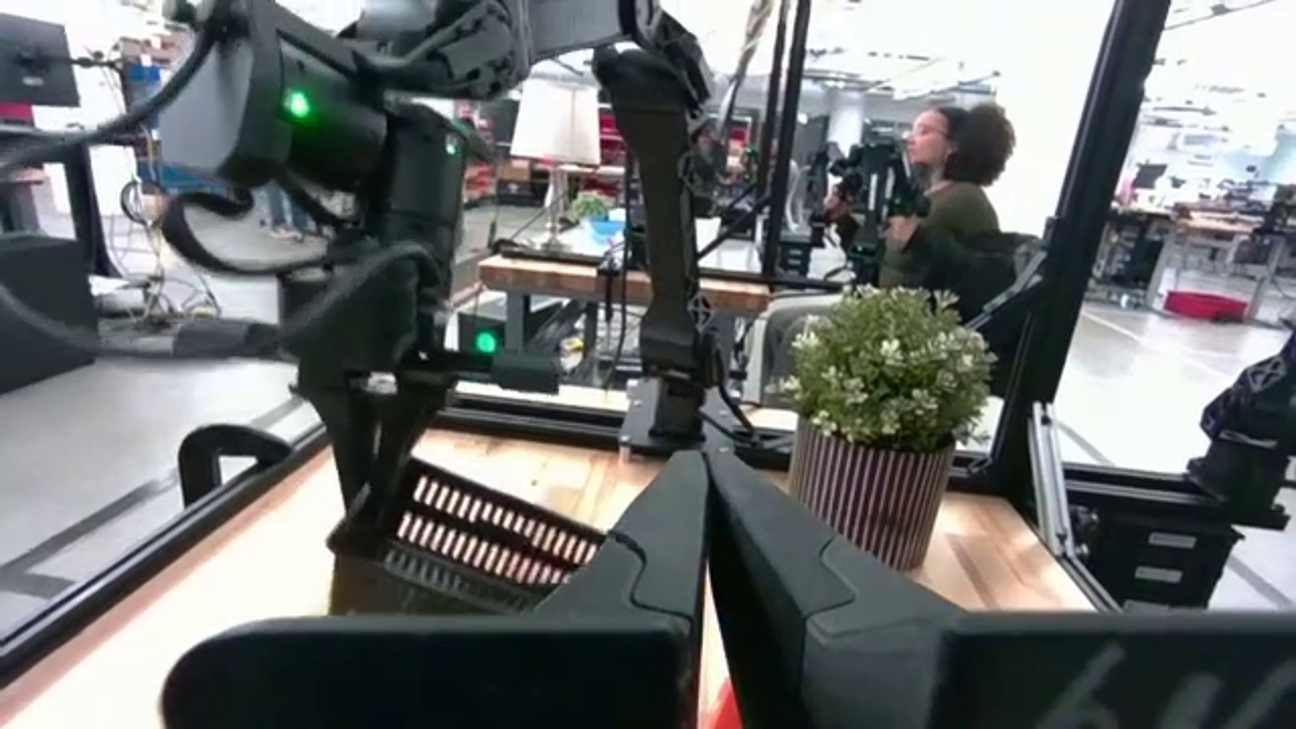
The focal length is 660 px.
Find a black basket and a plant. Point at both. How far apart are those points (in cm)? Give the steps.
Black basket: pixel (452, 549), depth: about 35.2 cm
Plant: pixel (887, 387), depth: about 51.2 cm
Offset in the image plane: about 30.3 cm
Depth offset = 51.2 - 35.2 = 16.0 cm
Distance = sqrt(offset in the image plane^2 + depth offset^2) = sqrt(30.3^2 + 16.0^2) = 34.3 cm
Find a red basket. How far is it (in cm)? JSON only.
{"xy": [1207, 306], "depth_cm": 467.8}
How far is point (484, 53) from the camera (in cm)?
30.6
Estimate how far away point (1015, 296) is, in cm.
65.0
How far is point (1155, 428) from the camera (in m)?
2.987
